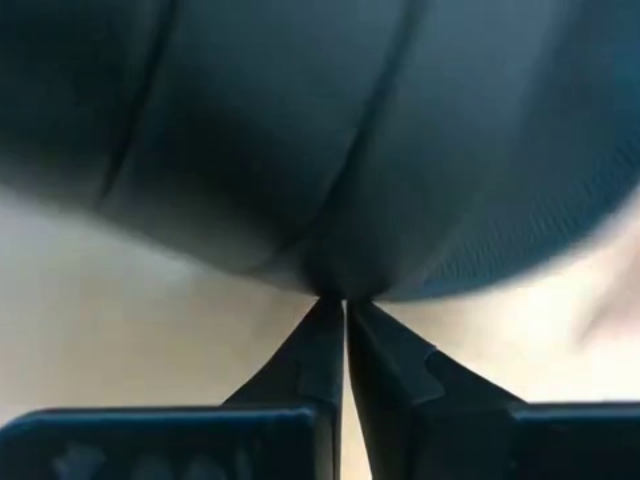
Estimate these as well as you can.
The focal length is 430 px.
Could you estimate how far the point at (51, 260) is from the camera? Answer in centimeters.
11.4 centimeters

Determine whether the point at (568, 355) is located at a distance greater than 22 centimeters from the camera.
No

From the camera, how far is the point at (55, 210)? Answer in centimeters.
11.5 centimeters

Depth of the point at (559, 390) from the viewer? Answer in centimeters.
13.6 centimeters

